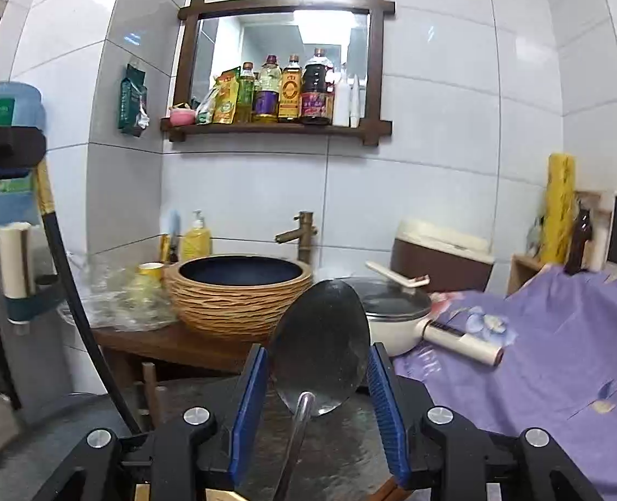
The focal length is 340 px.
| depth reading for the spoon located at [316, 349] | 12.0 centimeters. |
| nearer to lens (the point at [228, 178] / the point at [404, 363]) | The point at [404, 363]. |
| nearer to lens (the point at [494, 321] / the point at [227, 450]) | The point at [227, 450]. |
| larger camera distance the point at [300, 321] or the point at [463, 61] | The point at [463, 61]. |
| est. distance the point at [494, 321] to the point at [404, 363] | 22.3 centimeters. |
